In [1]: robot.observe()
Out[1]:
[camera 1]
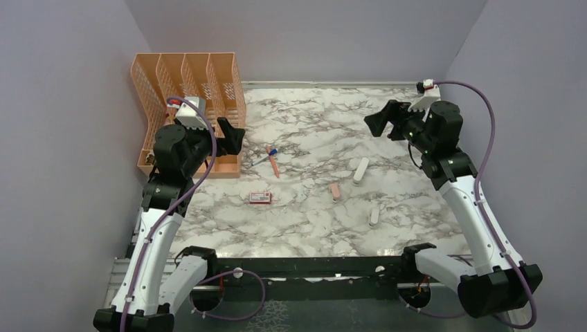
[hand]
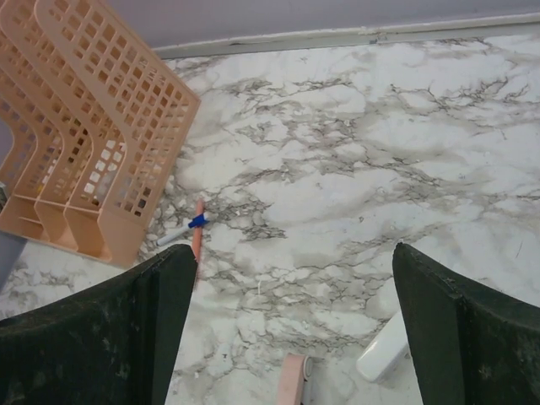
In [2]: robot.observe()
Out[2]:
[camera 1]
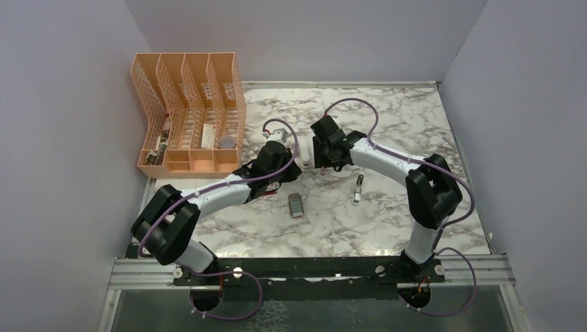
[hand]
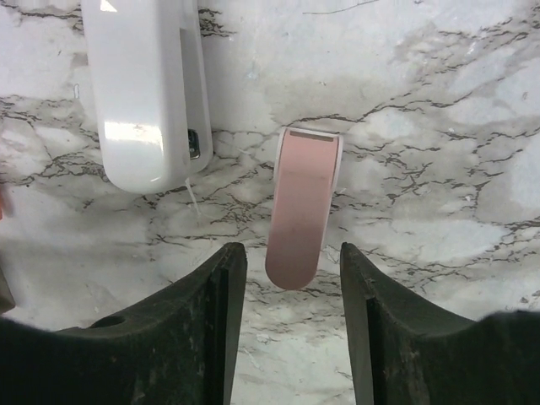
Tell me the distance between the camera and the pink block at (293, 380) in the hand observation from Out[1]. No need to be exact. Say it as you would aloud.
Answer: Three hundred eighty-two millimetres.
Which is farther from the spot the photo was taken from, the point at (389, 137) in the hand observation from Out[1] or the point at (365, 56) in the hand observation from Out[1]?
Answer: The point at (365, 56) in the hand observation from Out[1].
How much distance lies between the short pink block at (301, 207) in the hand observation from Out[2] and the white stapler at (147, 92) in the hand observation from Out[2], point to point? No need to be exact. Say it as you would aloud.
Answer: Seventy millimetres.
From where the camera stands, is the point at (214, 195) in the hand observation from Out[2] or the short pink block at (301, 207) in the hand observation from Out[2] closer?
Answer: The short pink block at (301, 207) in the hand observation from Out[2].
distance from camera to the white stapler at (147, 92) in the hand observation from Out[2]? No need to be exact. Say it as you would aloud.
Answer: One hundred thirty millimetres.
